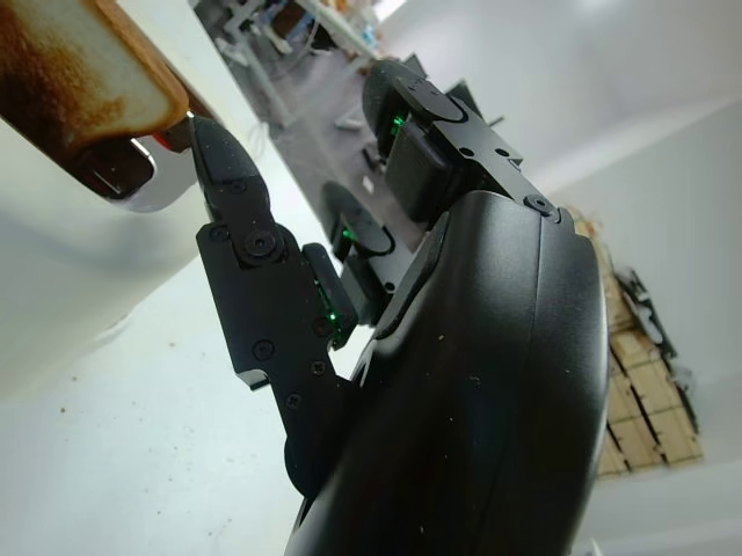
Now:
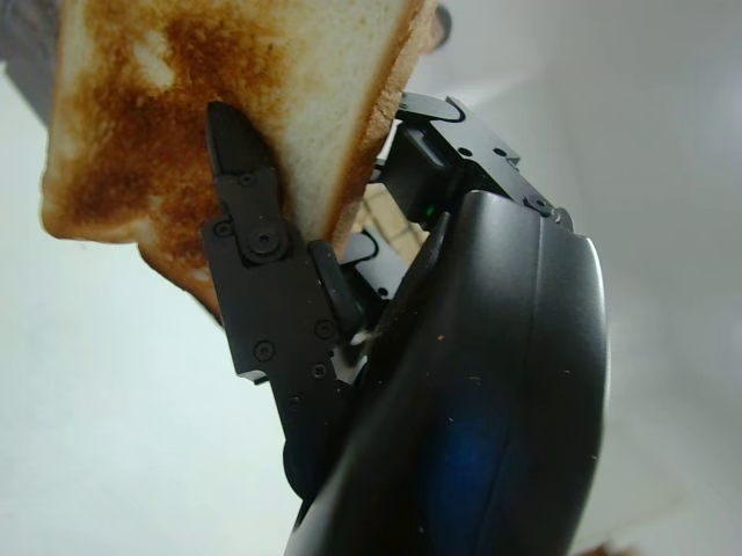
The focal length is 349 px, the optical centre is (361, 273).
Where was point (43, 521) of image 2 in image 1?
[283, 473]
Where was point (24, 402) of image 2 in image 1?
hidden
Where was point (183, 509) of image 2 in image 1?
hidden
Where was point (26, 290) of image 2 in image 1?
hidden
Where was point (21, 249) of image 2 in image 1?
hidden
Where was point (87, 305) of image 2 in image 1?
hidden
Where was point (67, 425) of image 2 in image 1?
hidden
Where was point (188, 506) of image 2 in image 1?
hidden
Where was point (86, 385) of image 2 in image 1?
hidden
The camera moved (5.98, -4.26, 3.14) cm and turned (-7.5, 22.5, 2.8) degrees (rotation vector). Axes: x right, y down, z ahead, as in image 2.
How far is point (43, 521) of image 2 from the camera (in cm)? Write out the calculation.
Same point in image 1: (283, 473)
Lens distortion: too large to triangulate
Estimated depth ≈ 25.3 cm
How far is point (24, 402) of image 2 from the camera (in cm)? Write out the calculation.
Same point in image 1: hidden, so can't triangulate
Estimated depth ≈ 28.0 cm
